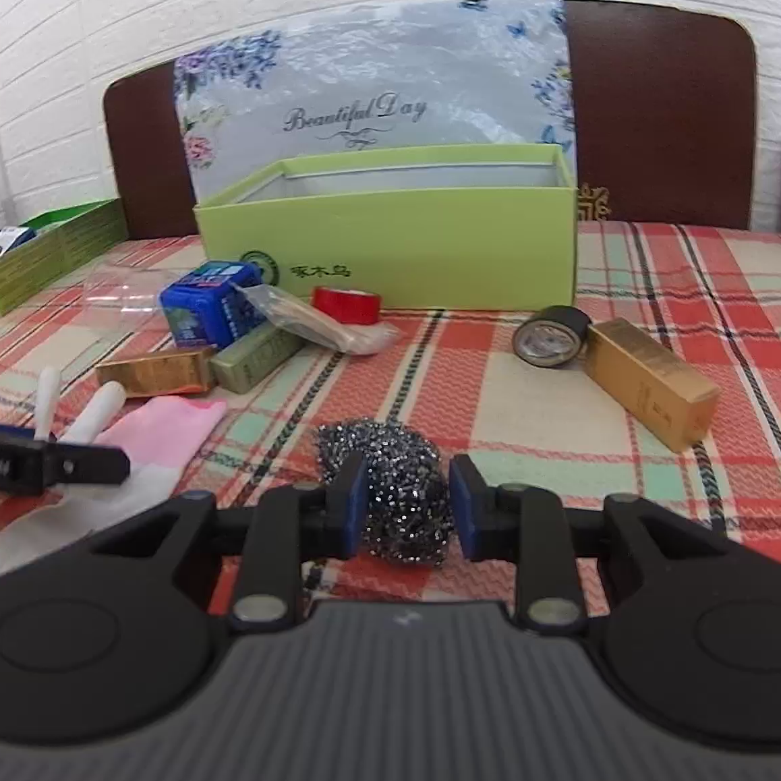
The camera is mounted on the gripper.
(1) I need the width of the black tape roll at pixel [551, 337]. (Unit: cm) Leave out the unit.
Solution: 4
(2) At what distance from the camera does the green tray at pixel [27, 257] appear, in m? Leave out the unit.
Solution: 0.50
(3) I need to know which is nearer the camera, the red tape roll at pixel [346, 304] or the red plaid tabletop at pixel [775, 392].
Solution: red plaid tabletop
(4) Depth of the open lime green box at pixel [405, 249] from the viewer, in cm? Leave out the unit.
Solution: 33
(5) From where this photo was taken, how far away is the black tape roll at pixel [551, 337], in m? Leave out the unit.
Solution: 0.27
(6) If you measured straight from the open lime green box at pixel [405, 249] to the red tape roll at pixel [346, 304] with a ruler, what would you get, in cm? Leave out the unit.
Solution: 5
